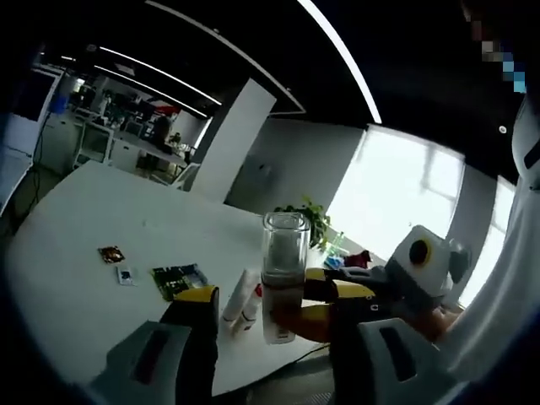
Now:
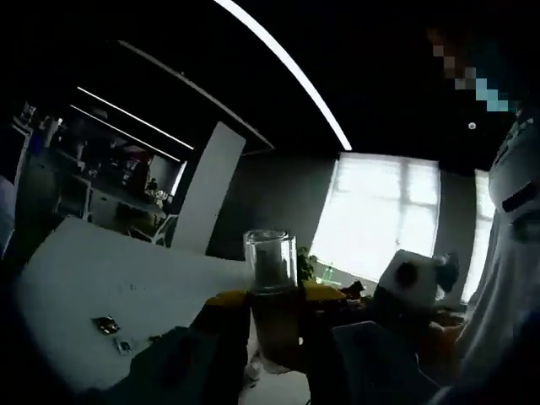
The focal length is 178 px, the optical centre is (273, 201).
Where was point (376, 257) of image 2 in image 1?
[388, 236]
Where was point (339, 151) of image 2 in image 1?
[368, 123]
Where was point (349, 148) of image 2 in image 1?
[379, 121]
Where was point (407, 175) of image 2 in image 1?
[431, 160]
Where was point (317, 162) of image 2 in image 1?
[345, 131]
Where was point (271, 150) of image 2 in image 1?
[301, 113]
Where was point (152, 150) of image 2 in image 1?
[178, 105]
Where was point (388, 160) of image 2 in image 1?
[416, 142]
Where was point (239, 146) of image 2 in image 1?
[268, 104]
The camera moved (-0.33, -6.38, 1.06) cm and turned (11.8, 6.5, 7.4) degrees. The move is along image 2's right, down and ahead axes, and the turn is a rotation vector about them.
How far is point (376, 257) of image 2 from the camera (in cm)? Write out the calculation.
In image 1: (388, 236)
Lens distortion: too large to triangulate
Depth by eye ~ 200.7 cm
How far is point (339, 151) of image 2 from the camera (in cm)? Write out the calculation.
In image 1: (368, 123)
Lens distortion: too large to triangulate
Depth by eye ~ 283.5 cm
